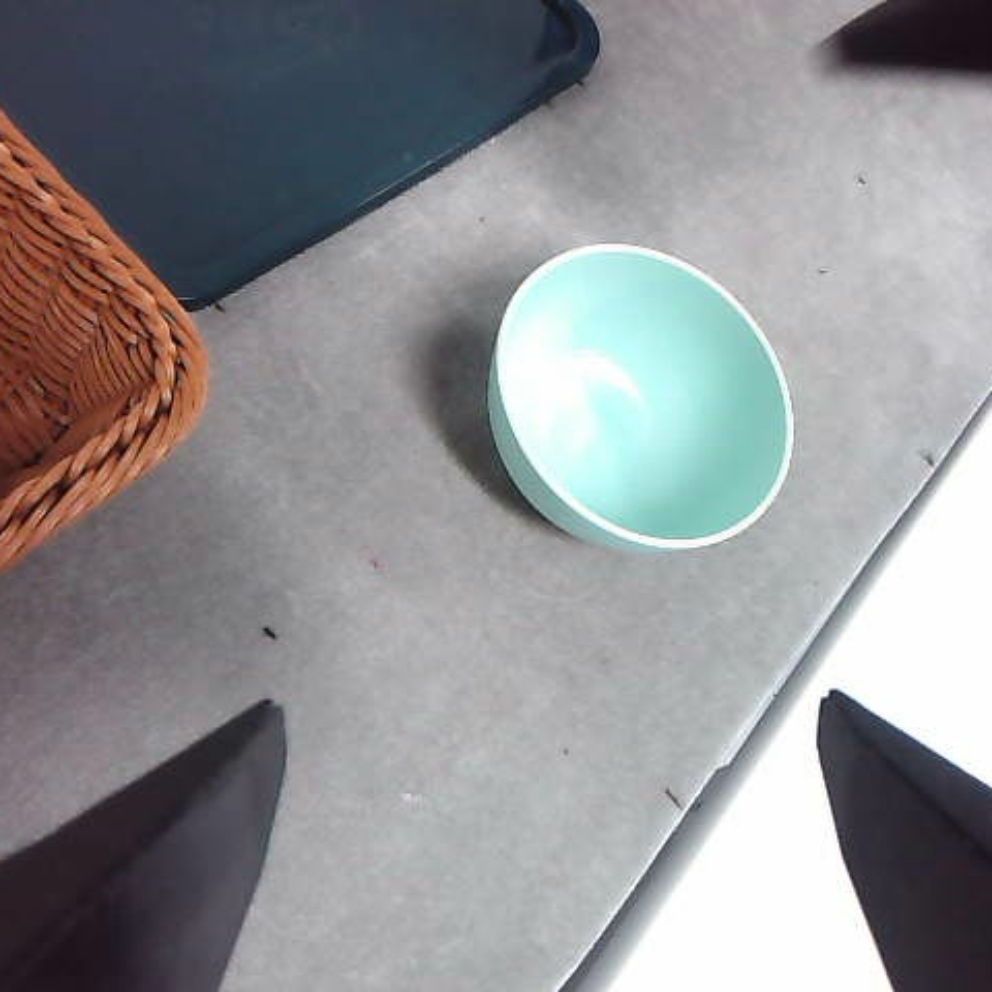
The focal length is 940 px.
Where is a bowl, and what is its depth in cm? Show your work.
Location: (641, 395)
Edge pixels: (488, 374), (792, 424)
Span in pixels = √((792 - 488)² + (424 - 374)²) = 308 px
Actual span ≈ 11.8 cm
Distance = focal length · actual span / span in pixels = 940 · 11.8 / 308 = 36.0 cm
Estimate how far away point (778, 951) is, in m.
0.342
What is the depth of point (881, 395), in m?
0.459
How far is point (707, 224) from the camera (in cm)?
45.4
